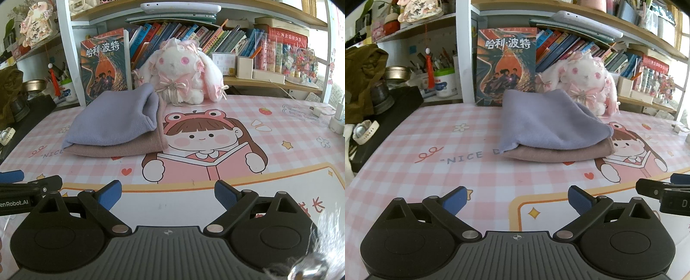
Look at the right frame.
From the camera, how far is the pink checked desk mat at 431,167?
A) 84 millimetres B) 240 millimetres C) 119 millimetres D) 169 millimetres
B
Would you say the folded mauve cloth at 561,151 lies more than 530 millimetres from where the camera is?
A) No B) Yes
A
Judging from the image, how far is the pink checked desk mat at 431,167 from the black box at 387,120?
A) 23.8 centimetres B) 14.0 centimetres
A
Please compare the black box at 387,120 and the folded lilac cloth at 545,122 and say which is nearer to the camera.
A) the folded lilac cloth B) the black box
A
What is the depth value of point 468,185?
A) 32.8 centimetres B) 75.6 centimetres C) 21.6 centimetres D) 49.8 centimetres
C
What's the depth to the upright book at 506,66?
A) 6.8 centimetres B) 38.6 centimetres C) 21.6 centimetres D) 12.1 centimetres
B
